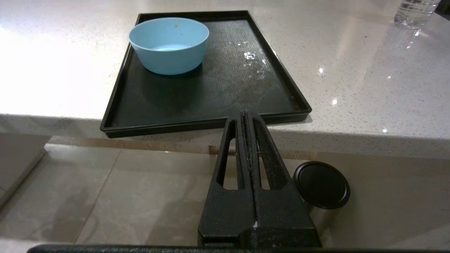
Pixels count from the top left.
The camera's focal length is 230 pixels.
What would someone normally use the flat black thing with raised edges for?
It is a tray, normally used for carrying or holding dishes, food and drinks.

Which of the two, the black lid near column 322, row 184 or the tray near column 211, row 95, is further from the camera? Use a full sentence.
In terms of distance to the camera, between the black lid near column 322, row 184 and the tray near column 211, row 95 the larger belongs to the black lid.

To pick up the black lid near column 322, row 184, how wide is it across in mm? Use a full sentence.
The black lid near column 322, row 184 is roughly 210mm across.

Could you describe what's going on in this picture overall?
A black gripper reaches toward a pale speckled counter, where a light blue bowl sits on a black rectangular tray. Part of a clear object shows at the top right of the counter. Below the counter's edge there is a tiled floor with a round, black-topped container on it.

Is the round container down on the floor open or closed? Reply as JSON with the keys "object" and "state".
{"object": "round container on the floor", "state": "closed"}

